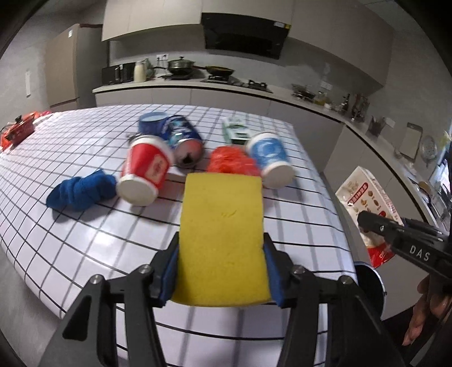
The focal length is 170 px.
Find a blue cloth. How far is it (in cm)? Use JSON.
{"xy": [82, 192], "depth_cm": 17.5}
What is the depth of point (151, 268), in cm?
7.3
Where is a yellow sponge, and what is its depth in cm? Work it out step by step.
Position in the image: (222, 234)
Endpoints: (179, 238), (263, 242)
Size in the image = √((263 − 179)² + (242 − 238)²) = 84 px
True size ≈ 5.3 cm
Depth = focal length × true size / size in the image = 170 × 5.3 / 84 = 10.7 cm
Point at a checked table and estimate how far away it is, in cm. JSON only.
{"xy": [85, 231], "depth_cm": 16.8}
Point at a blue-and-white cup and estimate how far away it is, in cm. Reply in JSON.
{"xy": [270, 159], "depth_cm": 24.7}
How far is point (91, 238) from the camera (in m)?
0.164
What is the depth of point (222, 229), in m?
0.109
